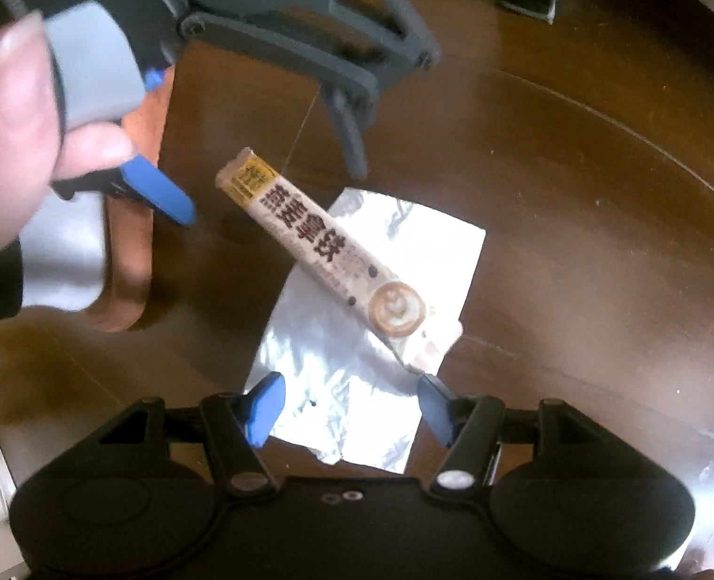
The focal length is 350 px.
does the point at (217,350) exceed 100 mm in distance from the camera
Yep.
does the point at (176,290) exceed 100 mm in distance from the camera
Yep.
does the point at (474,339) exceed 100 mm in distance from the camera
Yep.
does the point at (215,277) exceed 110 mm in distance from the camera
Yep.
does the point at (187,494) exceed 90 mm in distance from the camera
Nope.
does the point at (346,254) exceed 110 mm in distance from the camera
Yep.
